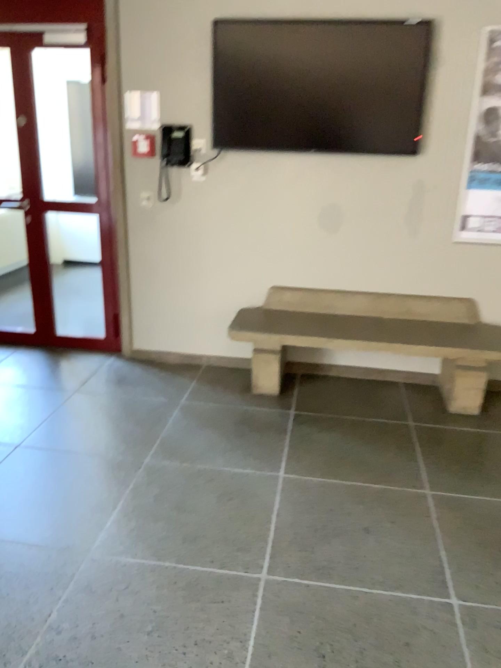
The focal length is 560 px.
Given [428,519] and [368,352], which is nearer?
[428,519]

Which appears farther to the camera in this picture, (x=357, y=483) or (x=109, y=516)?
(x=357, y=483)

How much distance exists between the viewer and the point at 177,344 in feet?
13.3

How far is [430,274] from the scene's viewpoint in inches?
142

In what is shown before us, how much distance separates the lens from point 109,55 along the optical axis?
353cm

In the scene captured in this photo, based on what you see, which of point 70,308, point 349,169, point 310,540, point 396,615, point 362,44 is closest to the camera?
point 396,615

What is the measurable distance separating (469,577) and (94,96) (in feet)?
11.3

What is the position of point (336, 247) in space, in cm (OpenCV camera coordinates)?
(57, -52, 367)

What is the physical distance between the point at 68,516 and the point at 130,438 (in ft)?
2.25

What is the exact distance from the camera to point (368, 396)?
357cm

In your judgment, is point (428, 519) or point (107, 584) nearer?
point (107, 584)

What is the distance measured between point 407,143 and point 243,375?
1.81 meters

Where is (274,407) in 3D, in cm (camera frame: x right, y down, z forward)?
(15, 49, 342)

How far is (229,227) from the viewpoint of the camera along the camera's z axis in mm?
3744

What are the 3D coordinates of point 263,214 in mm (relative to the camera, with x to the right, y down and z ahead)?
(93, -742, 3684)

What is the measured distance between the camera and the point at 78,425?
312cm

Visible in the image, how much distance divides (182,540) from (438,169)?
2.58 m

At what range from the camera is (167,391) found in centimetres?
358

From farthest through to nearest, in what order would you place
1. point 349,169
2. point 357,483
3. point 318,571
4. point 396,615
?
point 349,169, point 357,483, point 318,571, point 396,615

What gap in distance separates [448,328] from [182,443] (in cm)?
175

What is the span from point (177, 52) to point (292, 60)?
723 mm

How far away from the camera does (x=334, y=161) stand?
3.49 m

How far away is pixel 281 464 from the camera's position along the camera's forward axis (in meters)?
2.80
